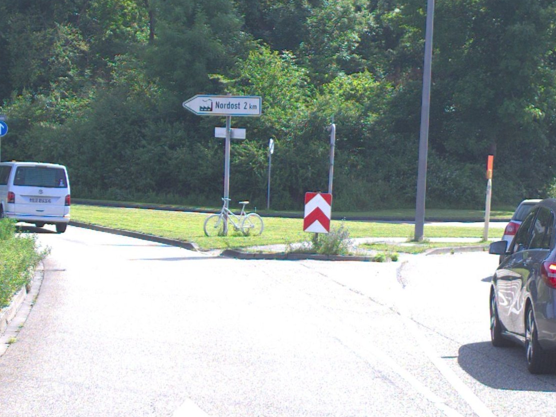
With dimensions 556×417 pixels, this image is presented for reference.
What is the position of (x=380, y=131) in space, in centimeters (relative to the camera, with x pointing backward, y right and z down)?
(-7562, 451, -340)

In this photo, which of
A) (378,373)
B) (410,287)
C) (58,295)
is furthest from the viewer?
(410,287)

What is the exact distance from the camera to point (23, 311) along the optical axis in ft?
62.4

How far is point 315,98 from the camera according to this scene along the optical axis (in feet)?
254

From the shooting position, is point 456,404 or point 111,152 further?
point 111,152

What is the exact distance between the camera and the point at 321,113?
73148 mm

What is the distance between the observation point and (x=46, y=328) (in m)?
18.3

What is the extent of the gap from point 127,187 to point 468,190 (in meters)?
15.2

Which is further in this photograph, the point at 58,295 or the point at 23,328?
the point at 58,295

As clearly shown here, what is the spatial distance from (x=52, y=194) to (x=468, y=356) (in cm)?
3164

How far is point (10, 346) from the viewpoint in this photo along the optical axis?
16.4 meters

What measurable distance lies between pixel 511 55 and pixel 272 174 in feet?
43.8

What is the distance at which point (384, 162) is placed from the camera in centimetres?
7486

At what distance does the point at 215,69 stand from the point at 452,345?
2358 inches

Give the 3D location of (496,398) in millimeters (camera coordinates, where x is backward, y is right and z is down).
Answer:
(-13292, 1700, 1466)

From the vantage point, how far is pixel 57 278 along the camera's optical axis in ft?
88.1

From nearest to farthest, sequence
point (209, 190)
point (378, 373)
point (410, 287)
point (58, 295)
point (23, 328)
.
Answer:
point (378, 373), point (23, 328), point (58, 295), point (410, 287), point (209, 190)

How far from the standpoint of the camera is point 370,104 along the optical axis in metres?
75.9

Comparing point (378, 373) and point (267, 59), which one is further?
point (267, 59)

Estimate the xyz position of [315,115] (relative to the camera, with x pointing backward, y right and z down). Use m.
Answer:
(-76.37, 1.68, -4.14)

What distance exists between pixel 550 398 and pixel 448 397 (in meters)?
0.80

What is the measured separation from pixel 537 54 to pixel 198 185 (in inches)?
630

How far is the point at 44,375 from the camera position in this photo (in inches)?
556
